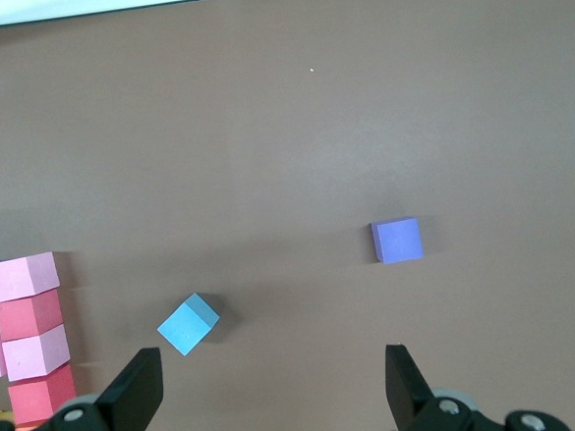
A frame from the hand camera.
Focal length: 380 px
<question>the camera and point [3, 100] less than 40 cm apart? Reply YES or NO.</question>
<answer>NO</answer>
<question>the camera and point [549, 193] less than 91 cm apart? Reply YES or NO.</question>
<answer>YES</answer>
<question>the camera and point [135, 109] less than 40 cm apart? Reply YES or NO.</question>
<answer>NO</answer>
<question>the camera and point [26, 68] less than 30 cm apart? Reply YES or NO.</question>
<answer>NO</answer>
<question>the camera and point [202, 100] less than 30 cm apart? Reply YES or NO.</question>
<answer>NO</answer>
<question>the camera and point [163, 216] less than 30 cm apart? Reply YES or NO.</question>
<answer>NO</answer>
